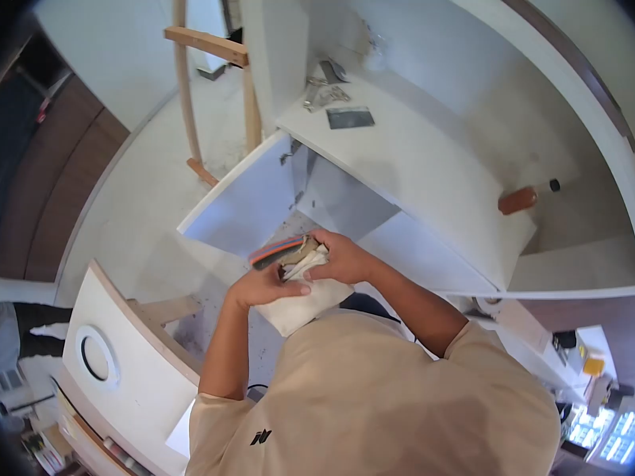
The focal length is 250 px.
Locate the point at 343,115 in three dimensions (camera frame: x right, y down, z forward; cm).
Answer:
(6.4, -31.0, 56.4)

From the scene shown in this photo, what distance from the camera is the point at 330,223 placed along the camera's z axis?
4.224 feet

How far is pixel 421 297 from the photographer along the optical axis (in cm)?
36.9

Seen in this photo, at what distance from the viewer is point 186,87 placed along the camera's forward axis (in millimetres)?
729

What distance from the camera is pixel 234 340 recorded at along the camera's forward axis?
1.198ft

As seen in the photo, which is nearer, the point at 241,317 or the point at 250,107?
the point at 241,317

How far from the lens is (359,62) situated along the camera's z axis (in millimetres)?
606

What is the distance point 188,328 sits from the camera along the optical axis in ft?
4.130

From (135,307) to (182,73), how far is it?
3.009 feet

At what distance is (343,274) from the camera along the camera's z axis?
0.383 metres

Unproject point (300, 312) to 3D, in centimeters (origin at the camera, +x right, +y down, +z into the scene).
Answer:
(-3.1, 13.6, 43.3)

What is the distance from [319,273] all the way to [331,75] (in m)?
0.543

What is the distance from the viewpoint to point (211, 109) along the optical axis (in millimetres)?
1512

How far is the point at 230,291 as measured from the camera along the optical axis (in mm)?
386

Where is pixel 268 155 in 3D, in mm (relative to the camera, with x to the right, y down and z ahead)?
(-134, -222, 629)

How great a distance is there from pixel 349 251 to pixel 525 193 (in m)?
0.510

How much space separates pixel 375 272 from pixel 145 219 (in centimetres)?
149.0

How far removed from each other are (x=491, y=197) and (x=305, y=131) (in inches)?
21.04

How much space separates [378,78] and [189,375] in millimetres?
972
